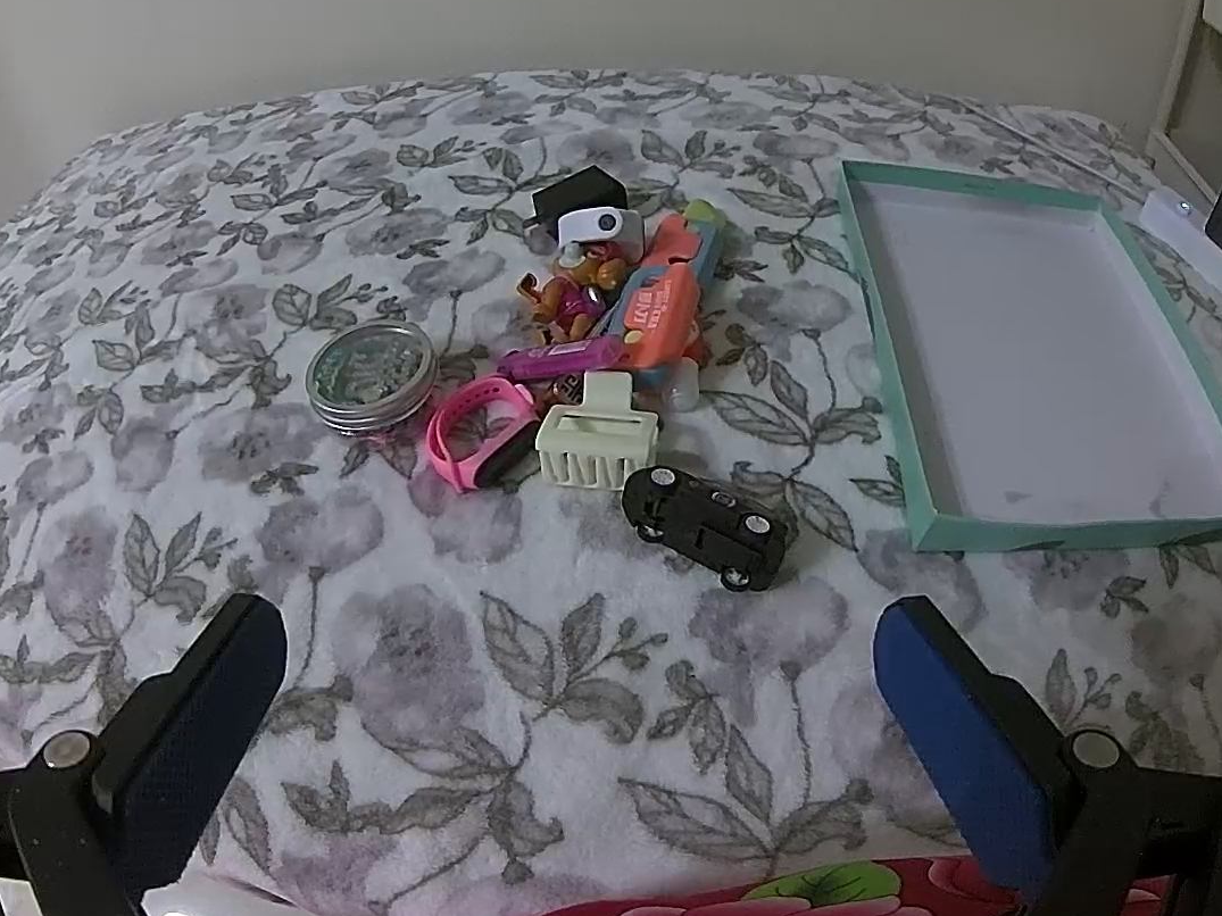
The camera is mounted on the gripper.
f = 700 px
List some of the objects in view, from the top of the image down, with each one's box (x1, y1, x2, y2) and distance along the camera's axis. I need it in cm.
1. brown toy figurine: [557, 243, 631, 295]; 38.8 cm
2. brown toy figurine: [518, 274, 608, 343]; 37.9 cm
3. purple plastic object: [497, 335, 624, 382]; 31.8 cm
4. pink wristband: [425, 375, 540, 492]; 31.8 cm
5. black toy car: [622, 466, 791, 591]; 28.1 cm

